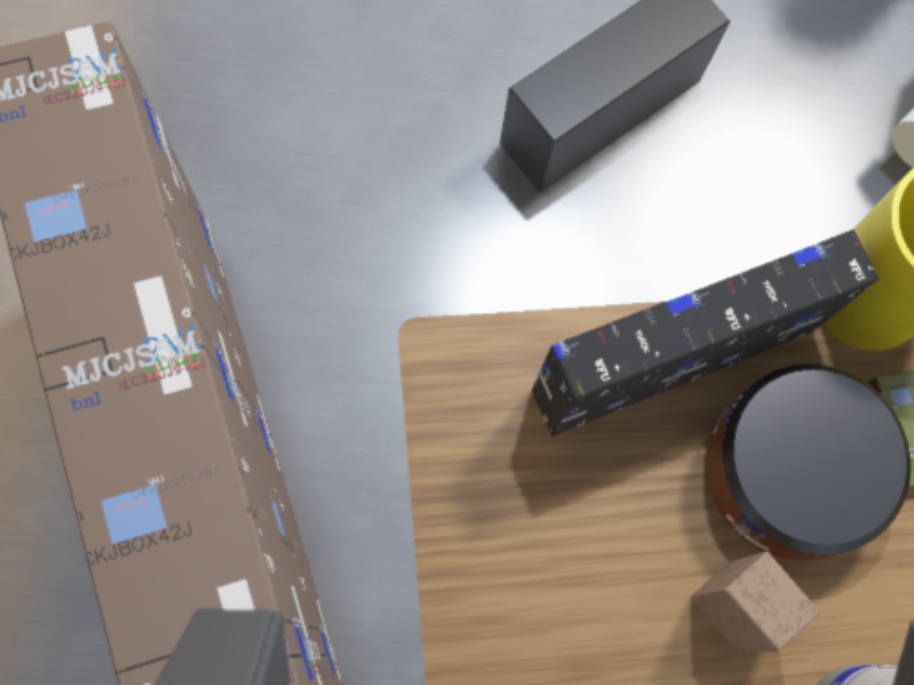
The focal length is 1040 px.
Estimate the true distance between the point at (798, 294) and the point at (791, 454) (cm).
7.1 cm
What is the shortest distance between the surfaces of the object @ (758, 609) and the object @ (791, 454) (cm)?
1.2 cm
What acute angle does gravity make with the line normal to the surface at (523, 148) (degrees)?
90 degrees
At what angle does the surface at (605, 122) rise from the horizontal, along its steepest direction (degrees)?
90 degrees
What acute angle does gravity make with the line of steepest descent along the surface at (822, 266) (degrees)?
90 degrees
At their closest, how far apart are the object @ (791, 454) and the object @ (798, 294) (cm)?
1.4 cm
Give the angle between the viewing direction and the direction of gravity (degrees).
17 degrees
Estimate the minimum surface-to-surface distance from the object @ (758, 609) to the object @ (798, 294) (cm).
8.4 cm
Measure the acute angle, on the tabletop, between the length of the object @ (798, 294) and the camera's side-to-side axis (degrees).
22 degrees
